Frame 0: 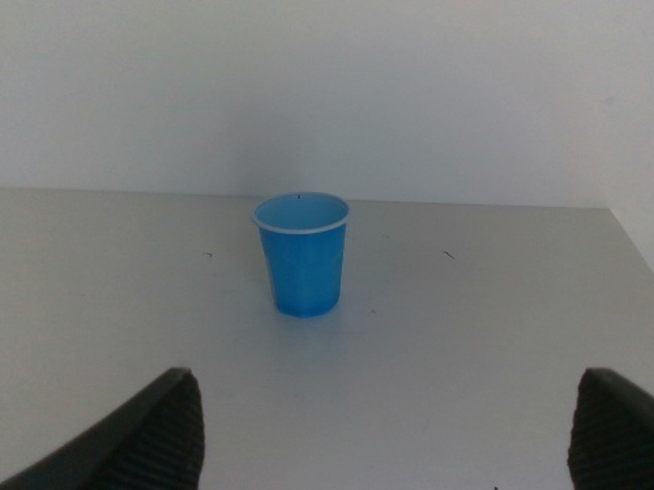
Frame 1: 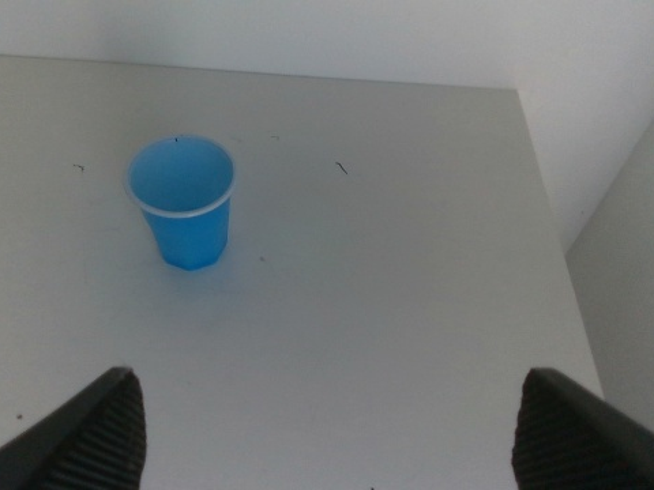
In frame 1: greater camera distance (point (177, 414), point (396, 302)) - Point (396, 302).
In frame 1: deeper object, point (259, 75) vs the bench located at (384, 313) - Point (259, 75).
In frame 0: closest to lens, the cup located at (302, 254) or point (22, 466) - Point (22, 466).
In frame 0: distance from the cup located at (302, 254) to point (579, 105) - 0.33 m.
